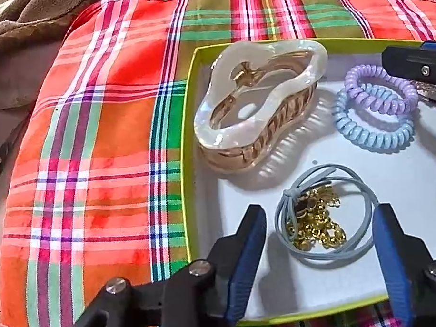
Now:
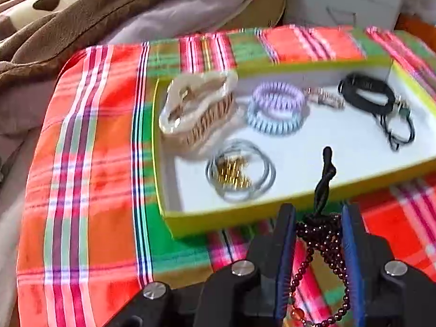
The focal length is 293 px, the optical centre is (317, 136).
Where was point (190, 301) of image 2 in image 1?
on the gripper
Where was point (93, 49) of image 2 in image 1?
[110, 2]
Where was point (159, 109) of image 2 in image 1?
[196, 96]
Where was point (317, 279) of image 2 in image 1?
out of view
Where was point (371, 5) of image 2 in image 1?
out of view
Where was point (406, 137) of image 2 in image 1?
out of view
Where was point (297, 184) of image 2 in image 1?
hidden
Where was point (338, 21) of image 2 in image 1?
out of view
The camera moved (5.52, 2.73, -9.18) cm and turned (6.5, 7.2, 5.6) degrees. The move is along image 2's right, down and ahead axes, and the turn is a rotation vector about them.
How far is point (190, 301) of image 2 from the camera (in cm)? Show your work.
In image 1: it moves with the camera, so can't triangulate
Depth ≈ 6.5 cm
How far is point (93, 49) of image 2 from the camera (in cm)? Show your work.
In image 1: (110, 2)
Lens distortion: too large to triangulate
Depth ≈ 28.5 cm
